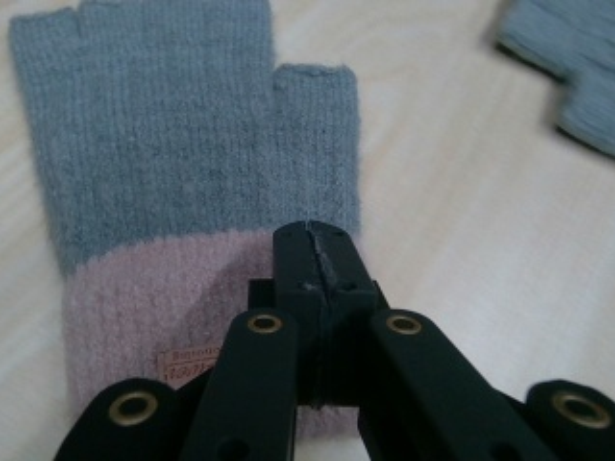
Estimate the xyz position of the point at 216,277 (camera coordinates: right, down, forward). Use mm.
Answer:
(-22, 12, 100)

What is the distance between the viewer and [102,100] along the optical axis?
11.9 centimetres

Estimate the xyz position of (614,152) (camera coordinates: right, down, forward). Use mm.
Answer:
(112, -29, 162)

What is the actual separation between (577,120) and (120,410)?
175mm

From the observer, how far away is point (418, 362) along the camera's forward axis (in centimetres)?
6.4

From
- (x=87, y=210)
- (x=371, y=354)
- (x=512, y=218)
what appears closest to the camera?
(x=371, y=354)

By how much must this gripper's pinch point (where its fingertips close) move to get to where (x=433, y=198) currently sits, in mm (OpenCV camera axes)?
(42, -17, 32)

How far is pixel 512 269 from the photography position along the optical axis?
0.140 meters

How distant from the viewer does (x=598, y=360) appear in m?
0.133

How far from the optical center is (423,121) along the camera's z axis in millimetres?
157

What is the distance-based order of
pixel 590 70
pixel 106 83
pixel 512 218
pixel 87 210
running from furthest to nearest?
1. pixel 590 70
2. pixel 512 218
3. pixel 106 83
4. pixel 87 210

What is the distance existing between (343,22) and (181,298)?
0.134 metres

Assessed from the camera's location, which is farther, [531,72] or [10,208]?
[531,72]

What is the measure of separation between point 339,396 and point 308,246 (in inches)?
1.26

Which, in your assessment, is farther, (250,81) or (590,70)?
(590,70)

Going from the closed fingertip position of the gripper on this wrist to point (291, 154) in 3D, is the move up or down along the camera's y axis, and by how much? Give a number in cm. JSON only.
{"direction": "up", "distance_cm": 2.9}

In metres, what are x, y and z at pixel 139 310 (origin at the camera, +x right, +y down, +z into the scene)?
(-0.038, 0.018, 0.091)

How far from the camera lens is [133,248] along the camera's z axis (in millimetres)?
101

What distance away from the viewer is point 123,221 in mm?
103

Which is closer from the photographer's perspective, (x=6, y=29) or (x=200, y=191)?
(x=200, y=191)

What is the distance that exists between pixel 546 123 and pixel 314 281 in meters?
0.134

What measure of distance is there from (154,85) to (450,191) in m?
0.104

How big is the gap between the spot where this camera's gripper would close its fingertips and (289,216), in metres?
0.012

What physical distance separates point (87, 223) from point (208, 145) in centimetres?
4.1

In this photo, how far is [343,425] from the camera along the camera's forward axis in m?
0.092

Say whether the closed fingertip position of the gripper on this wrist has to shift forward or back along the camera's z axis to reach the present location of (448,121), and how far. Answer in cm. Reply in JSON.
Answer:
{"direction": "forward", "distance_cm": 4.6}

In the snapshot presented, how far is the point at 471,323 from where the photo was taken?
0.130 meters
